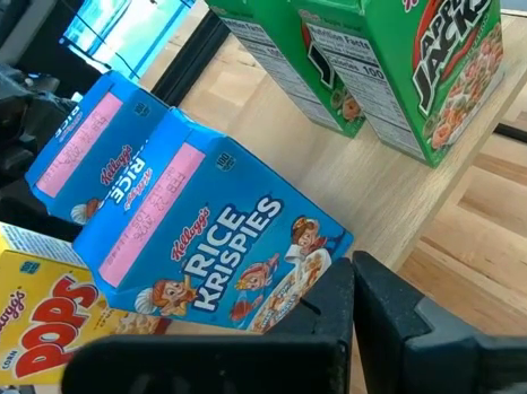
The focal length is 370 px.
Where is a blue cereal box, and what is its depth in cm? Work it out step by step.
Position in the image: (207, 244)
Edge pixels: (153, 314), (268, 168)
Apparent span = √((268 − 153)² + (314 − 168)²) = 186 px
Physical span ≈ 7.1 cm
Depth = focal length × physical span ÷ apparent span = 370 × 7.1 ÷ 186 = 14.1 cm
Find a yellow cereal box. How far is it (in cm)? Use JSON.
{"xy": [28, 311], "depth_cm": 19.2}
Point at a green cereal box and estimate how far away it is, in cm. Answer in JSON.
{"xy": [413, 50], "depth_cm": 14.8}
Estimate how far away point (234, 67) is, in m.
0.623
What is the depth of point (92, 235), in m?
0.135
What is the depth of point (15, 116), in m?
0.249
